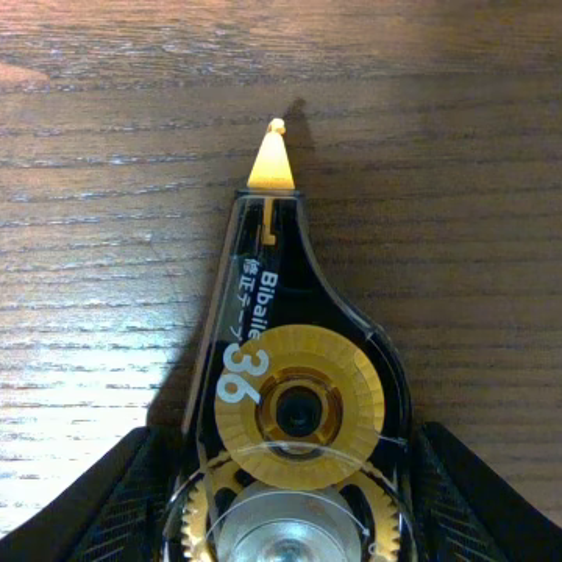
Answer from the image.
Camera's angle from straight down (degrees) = 8 degrees
